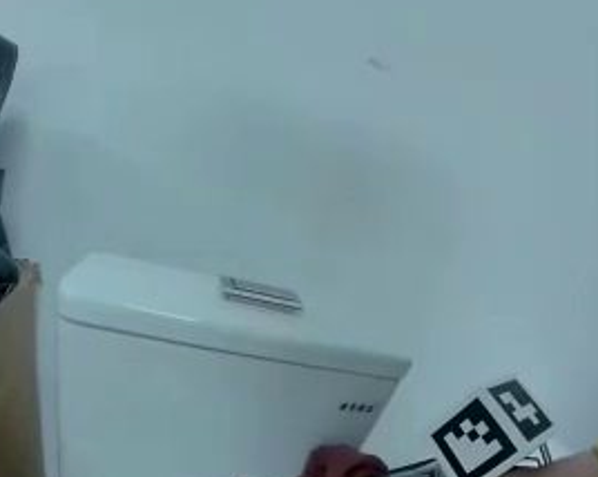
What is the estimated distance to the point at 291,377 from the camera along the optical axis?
29.3 cm

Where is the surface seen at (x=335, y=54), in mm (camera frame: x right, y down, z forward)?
(54, -256, 466)

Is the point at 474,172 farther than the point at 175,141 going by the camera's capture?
Yes

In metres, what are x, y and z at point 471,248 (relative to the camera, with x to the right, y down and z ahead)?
(0.306, 0.008, 0.586)

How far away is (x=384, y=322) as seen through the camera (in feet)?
1.848

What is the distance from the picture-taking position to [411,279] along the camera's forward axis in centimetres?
56.2

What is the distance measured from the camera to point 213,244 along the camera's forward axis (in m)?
0.463

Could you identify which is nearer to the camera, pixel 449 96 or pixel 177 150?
pixel 177 150

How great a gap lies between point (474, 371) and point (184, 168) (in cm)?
67.8

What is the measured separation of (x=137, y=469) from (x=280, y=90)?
49.6 cm

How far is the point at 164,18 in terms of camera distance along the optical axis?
397 millimetres

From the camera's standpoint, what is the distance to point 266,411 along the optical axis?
0.295 meters

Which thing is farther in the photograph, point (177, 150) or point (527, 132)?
point (527, 132)

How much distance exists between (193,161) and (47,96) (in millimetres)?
212

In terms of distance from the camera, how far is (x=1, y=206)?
368 mm

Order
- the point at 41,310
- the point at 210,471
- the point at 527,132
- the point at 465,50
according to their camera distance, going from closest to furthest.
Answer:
the point at 210,471 < the point at 41,310 < the point at 465,50 < the point at 527,132

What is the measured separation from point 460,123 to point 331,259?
30.4cm

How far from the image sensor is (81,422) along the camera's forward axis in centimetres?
24.7

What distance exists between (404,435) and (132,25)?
0.865 meters

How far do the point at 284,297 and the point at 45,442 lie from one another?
55.0 centimetres

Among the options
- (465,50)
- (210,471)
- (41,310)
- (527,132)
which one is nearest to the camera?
(210,471)

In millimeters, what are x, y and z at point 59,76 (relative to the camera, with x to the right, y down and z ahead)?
(-294, -227, 370)

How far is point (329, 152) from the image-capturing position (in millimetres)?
486
